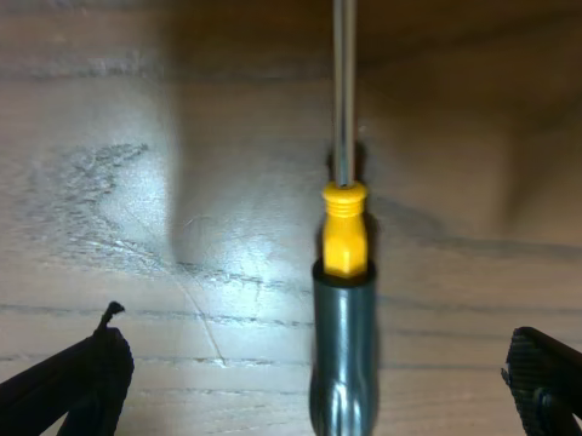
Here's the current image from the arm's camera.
Prompt: Let me know the depth of the spot at (536, 32). Measure in cm.
Response: 8.7 centimetres.

Prompt: Give me the depth of the spot at (315, 407). Measure in cm.
Response: 12.6 centimetres, roughly.

Prompt: distance camera the spot at (559, 361)
Measure in cm.
Response: 7.5 centimetres, roughly.

Prompt: closer one? the spot at (226, 292) / the spot at (50, 148)
Response: The spot at (50, 148) is closest.

Prompt: Guess how far the spot at (165, 143) is from the lens. Measure in cm.
Response: The spot at (165, 143) sits about 10.1 centimetres away.

Prompt: So how far is the spot at (226, 292) from the spot at (50, 148)? Measure in cm.
Response: I get 6.1 centimetres.

